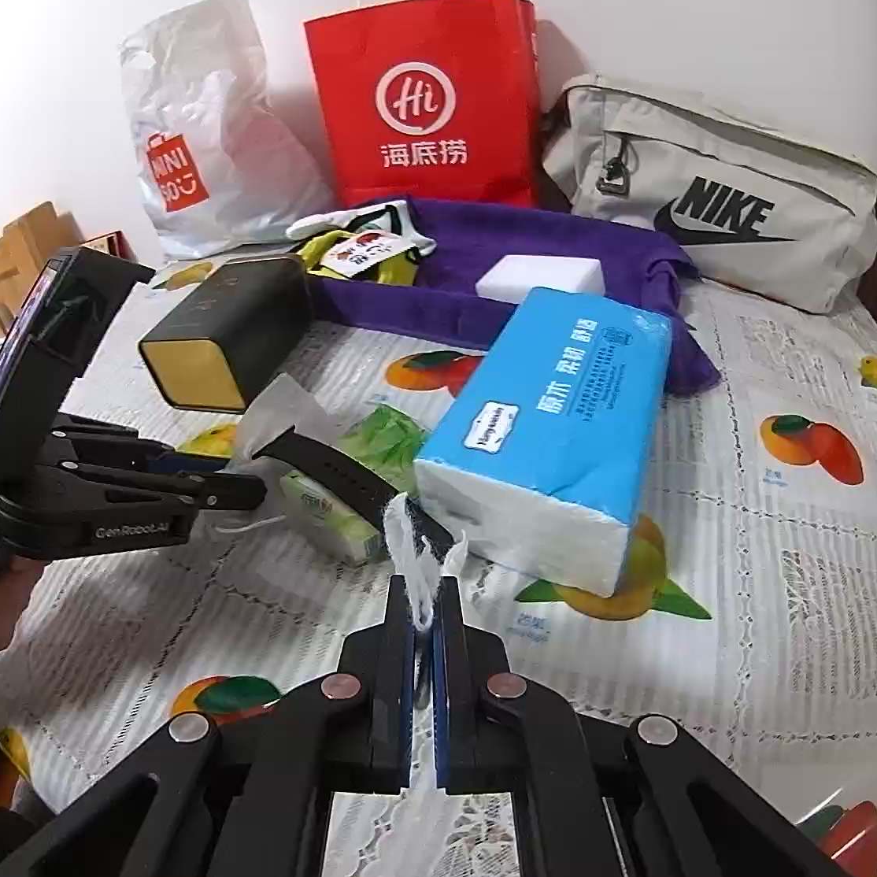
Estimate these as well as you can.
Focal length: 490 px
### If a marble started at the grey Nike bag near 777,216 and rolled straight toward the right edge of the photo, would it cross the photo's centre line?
No.

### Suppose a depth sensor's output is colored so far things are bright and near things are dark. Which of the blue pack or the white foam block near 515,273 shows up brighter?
The white foam block.

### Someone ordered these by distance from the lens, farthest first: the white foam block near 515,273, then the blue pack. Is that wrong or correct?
Correct.

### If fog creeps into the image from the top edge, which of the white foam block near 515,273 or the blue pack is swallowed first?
The white foam block.

